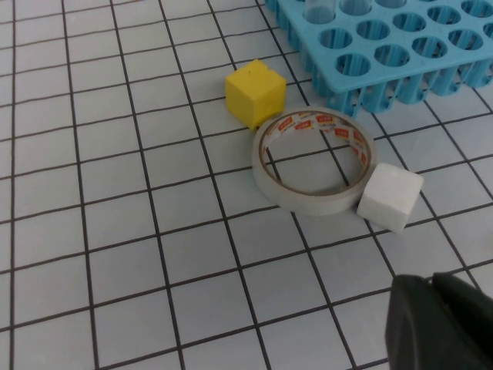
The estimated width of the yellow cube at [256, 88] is 2.1 inches.
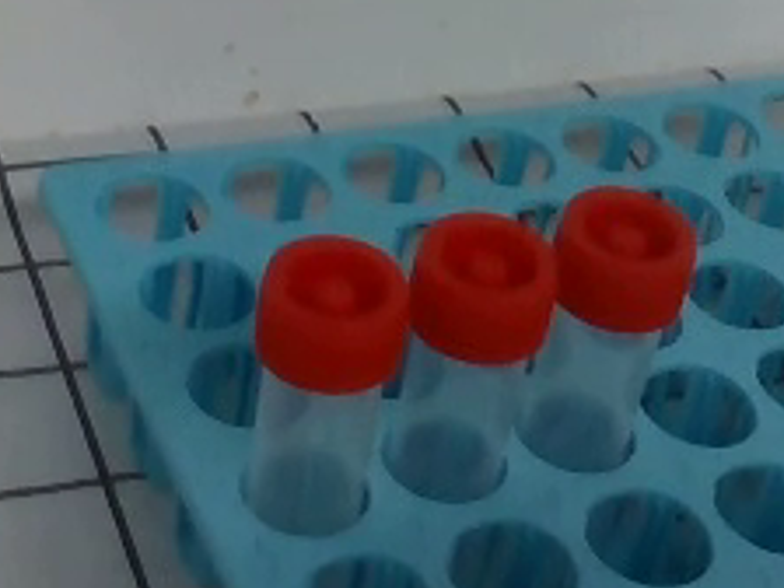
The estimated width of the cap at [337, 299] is 1.2 inches.
